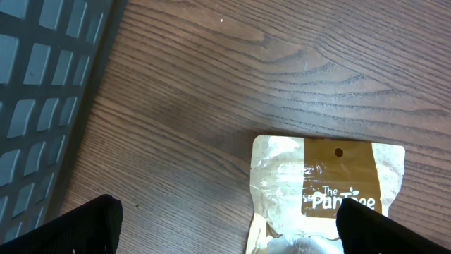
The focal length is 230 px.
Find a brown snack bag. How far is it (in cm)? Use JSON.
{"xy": [311, 172], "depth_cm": 18.8}
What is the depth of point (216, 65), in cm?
22.9
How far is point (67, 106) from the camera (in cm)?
18.8
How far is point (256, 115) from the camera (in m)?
0.231
